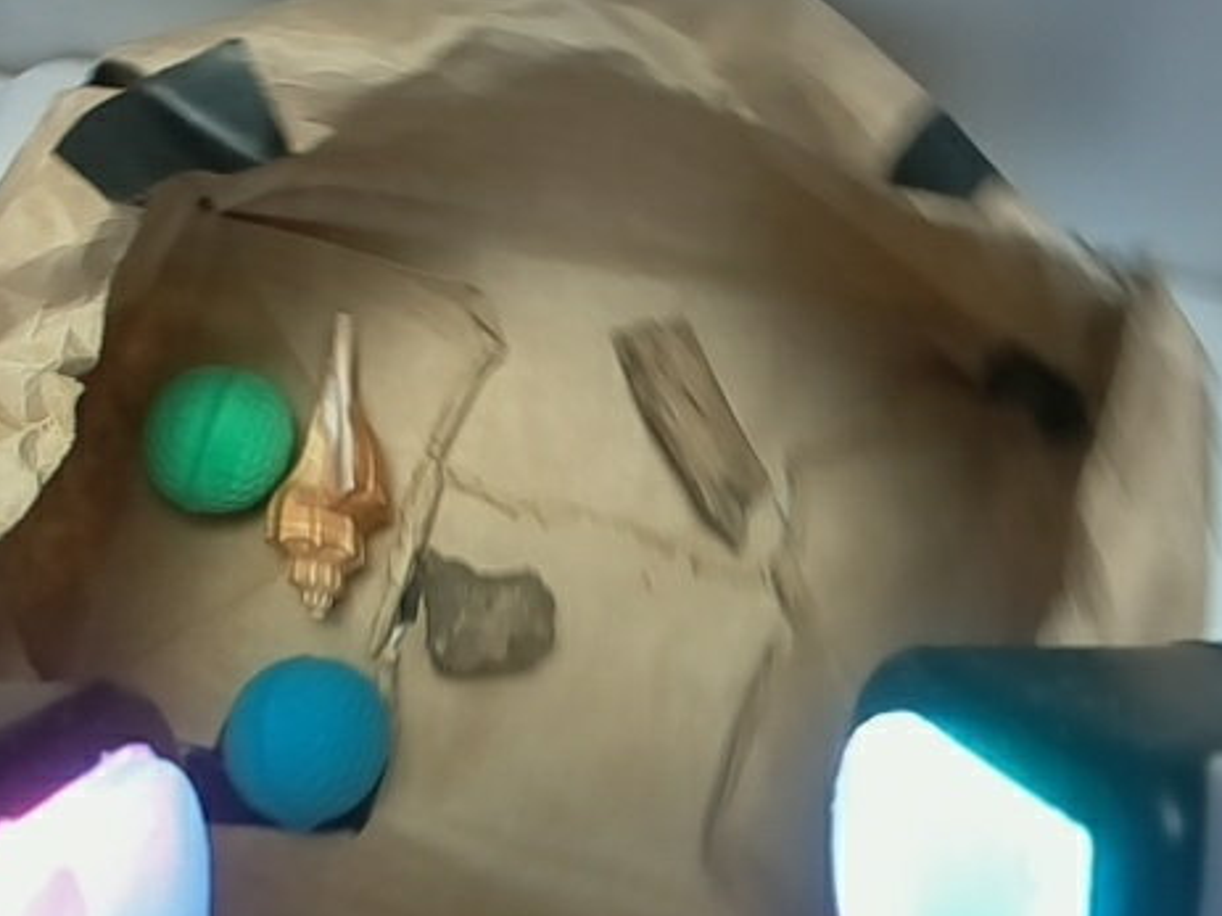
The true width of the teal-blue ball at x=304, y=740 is 42 mm.
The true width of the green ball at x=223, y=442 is 40 mm.
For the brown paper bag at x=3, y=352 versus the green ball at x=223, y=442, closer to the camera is the brown paper bag.
